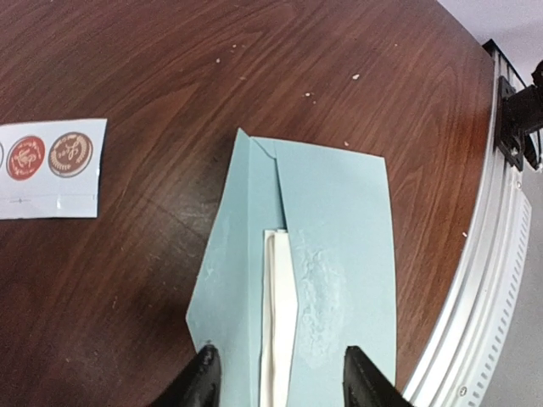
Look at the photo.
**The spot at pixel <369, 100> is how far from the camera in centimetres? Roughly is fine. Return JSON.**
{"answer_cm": 23}

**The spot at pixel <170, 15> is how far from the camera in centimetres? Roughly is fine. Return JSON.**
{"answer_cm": 19}

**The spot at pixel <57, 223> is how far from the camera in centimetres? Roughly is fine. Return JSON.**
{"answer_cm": 14}

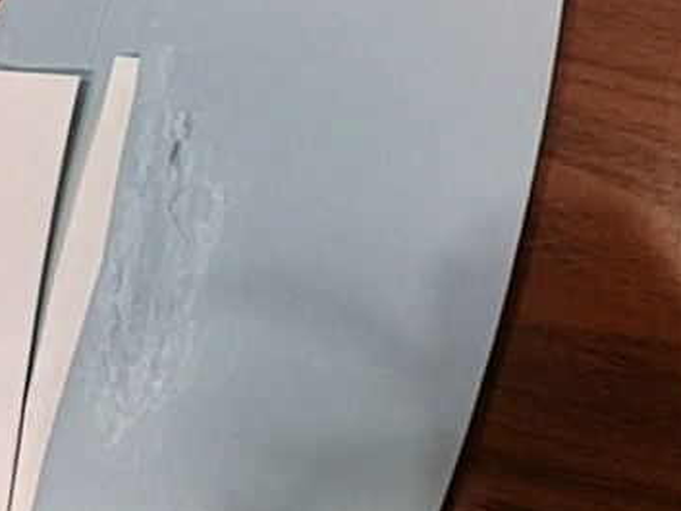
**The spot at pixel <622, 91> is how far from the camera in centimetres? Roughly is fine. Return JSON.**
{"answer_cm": 9}

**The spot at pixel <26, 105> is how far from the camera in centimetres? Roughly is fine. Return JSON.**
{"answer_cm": 15}

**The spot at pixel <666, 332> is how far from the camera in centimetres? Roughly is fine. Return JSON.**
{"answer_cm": 9}

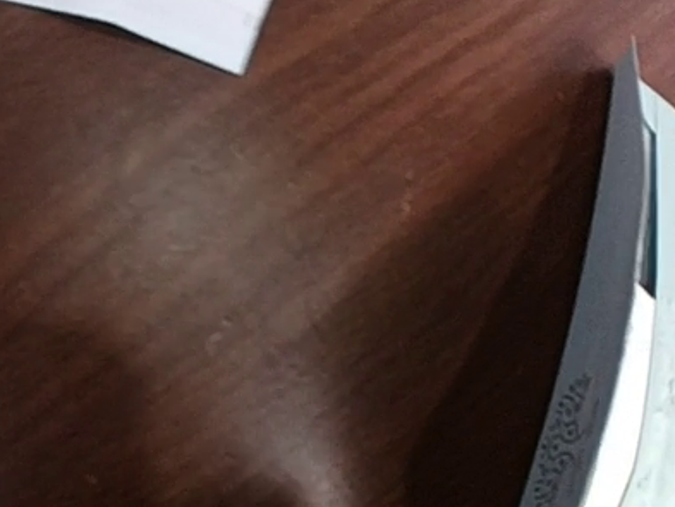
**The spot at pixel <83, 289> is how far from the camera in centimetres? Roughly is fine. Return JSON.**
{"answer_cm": 10}

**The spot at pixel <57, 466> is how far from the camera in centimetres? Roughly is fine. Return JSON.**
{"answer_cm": 9}

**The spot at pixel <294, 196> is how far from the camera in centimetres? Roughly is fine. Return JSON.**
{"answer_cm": 11}

